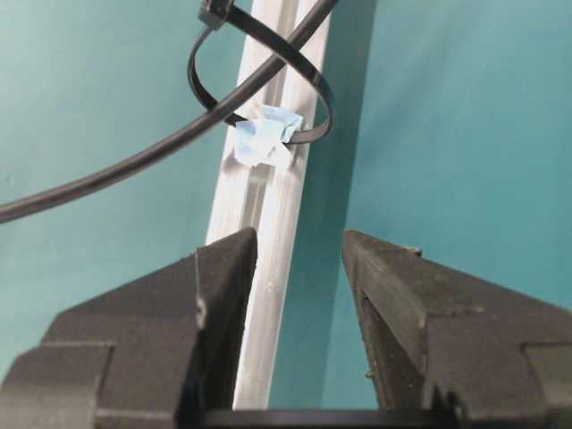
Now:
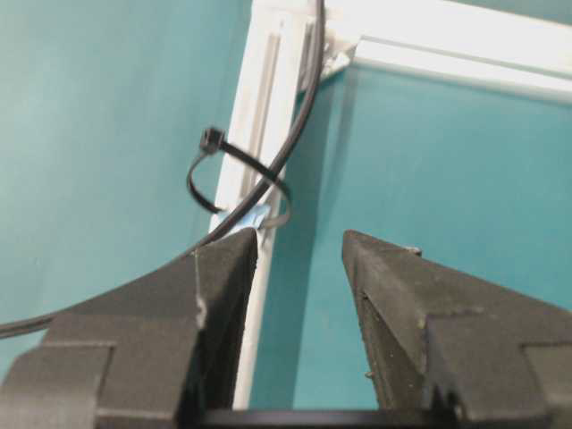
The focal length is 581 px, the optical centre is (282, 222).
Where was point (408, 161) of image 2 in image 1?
[468, 60]
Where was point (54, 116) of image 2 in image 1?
out of view
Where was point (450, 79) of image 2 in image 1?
out of view
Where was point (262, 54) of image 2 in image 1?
out of view
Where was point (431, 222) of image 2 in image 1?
[494, 139]
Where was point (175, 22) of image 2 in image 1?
out of view
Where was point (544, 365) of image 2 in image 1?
on the gripper
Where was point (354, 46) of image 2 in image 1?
out of view
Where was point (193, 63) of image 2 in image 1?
out of view
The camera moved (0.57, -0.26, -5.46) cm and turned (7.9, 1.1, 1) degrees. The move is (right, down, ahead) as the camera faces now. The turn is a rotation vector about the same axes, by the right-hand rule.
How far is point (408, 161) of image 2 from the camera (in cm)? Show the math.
In image 1: (468, 60)
Lens distortion: small
Corrected for the turn = (468, 60) rotated by (-7.9, -1.1, -1) degrees = (449, 141)
Parallax in x = 449 - 408 = 41 px
Pixels from centre = 449 - 282 = 167 px
Depth = (focal length * move right - pixels from centre * move ahead) / parallax = (581 * 0.57 - 167 * (-5.46)) / 41 = (331.17 - (-911.82)) / 41 = 1242.99 / 41 = 30.3 cm
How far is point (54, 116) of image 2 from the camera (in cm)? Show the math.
In image 1: out of view, so can't triangulate
Estimated depth ≈ 30.1 cm
